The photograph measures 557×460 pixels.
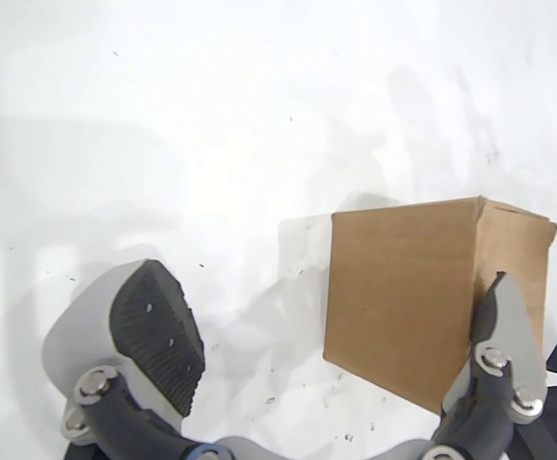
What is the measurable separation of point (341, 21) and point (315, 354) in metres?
0.18

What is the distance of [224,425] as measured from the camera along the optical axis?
5.42 inches

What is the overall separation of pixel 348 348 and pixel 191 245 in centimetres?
8.8

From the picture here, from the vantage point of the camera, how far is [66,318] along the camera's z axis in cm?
8.5

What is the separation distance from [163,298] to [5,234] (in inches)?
2.03

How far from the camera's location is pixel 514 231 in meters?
0.11

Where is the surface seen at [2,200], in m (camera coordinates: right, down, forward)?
(-0.084, -0.009, 0.104)

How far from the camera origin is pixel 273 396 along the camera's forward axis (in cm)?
15.0

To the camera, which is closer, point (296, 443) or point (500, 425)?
point (500, 425)

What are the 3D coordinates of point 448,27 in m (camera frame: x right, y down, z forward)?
(0.124, -0.151, 0.227)

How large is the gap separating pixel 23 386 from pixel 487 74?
0.36m

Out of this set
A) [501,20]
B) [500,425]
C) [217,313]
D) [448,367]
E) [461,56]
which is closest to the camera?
[500,425]

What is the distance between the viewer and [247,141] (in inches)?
5.74

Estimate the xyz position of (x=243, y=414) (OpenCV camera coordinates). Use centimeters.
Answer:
(-1.7, 8.5, 14.2)

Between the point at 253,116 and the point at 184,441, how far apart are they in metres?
0.13

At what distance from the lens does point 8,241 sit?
0.10m

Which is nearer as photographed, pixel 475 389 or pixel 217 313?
pixel 475 389

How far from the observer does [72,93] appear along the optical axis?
114 millimetres

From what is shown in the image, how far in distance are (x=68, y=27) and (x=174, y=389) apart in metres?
0.12

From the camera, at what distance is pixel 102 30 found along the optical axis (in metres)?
0.12

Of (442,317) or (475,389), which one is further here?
(442,317)

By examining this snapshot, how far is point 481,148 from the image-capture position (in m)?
0.25

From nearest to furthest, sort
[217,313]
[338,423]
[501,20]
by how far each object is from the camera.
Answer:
[217,313] → [338,423] → [501,20]
